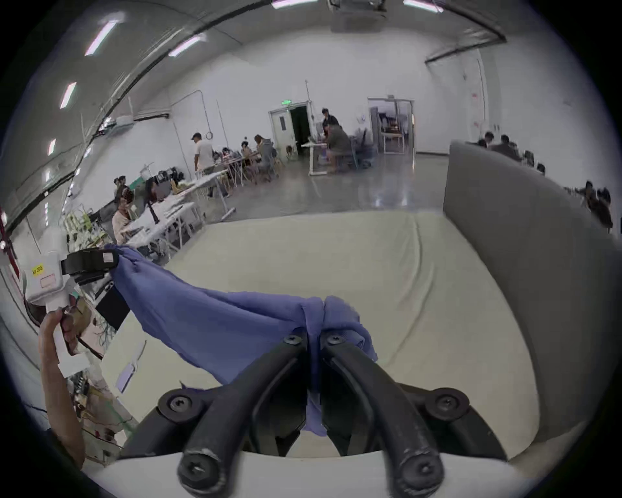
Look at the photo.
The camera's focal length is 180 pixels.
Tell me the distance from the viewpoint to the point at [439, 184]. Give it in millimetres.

3036 mm

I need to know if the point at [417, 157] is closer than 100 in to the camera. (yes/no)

No

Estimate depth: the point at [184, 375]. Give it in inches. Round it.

18 in

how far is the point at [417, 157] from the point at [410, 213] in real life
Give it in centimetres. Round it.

576 cm

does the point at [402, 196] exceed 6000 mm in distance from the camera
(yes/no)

No

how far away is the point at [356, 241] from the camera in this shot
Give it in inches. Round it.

38 in

